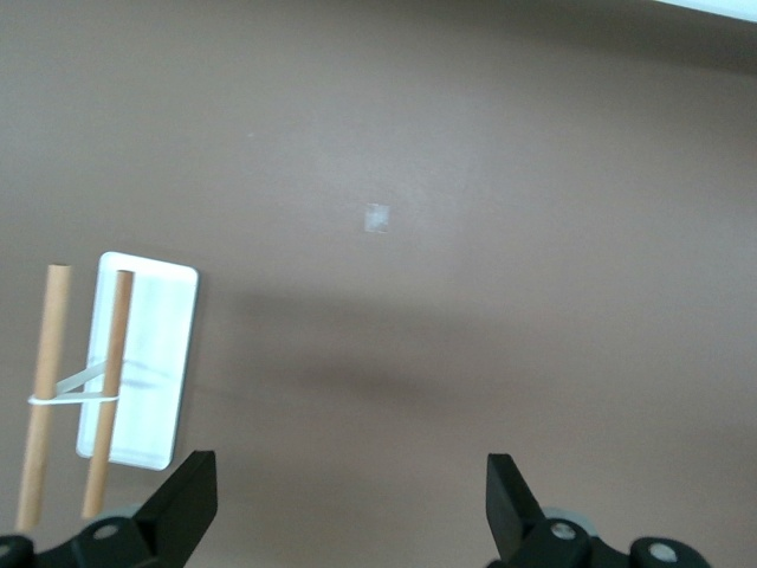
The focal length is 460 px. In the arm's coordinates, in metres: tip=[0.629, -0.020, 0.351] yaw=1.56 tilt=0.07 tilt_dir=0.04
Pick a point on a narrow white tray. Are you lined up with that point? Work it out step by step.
Narrow white tray: at (163, 295)
Spot straight below the gripper: (372, 293)
Offset right in the picture ≈ -0.233 m
Offset up in the picture ≈ 0.004 m
Picture right, in the arm's axes = (cos(yaw), sin(yaw)) = (cos(1.56), sin(1.56)) = (0.011, 1.000)
Picture up, in the arm's axes = (-sin(yaw), cos(yaw)) = (-1.000, 0.011)
Move = offset right × picture right + offset up × picture up = -0.233 × (0.011, 1.000) + 0.004 × (-1.000, 0.011) = (-0.007, -0.233) m
New position = tip + move = (0.629, -0.020) + (-0.007, -0.233) = (0.622, -0.253) m
Length of the move = √((-0.007)² + (-0.233)²) = 0.233 m
Lined up (within 0.02 m)? 0.233 ≥ 0.02, so no
